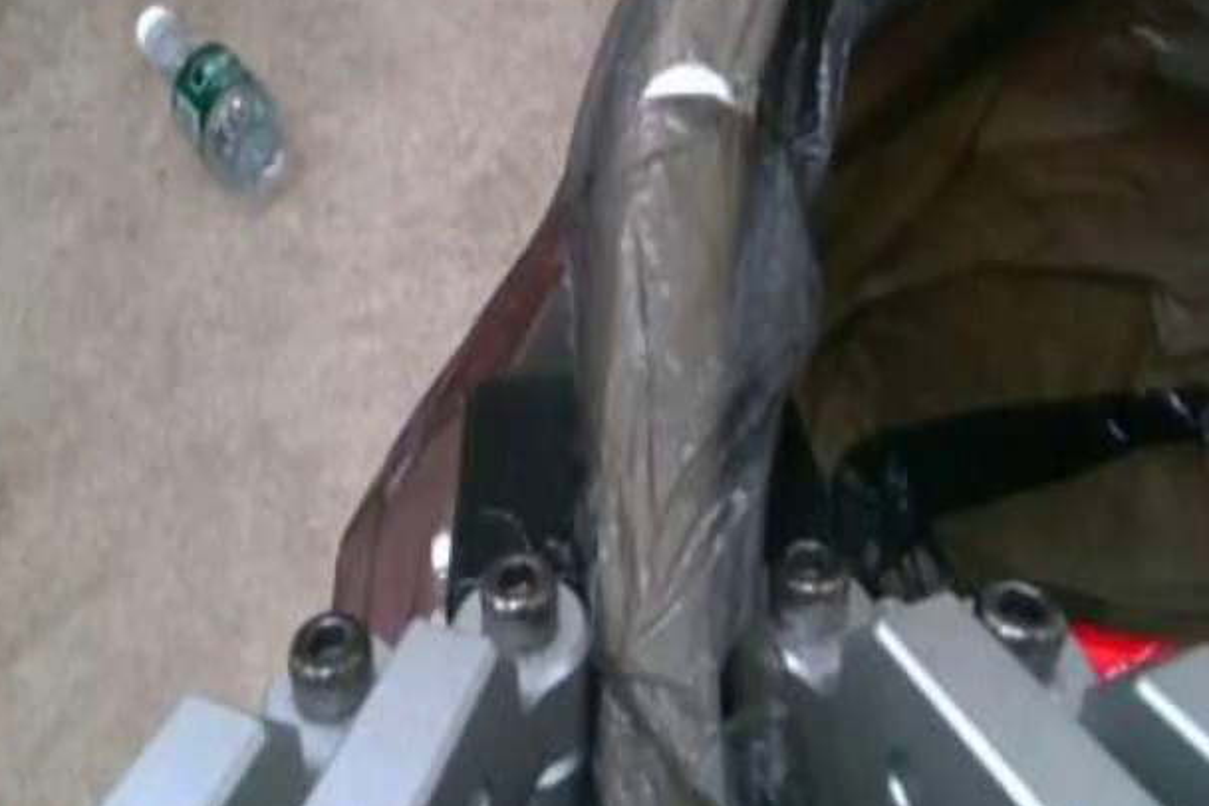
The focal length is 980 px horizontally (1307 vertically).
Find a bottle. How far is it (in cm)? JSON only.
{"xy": [225, 112], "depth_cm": 67.4}
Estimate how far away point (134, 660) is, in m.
0.536
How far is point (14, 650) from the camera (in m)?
0.540
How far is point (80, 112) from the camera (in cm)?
74.8
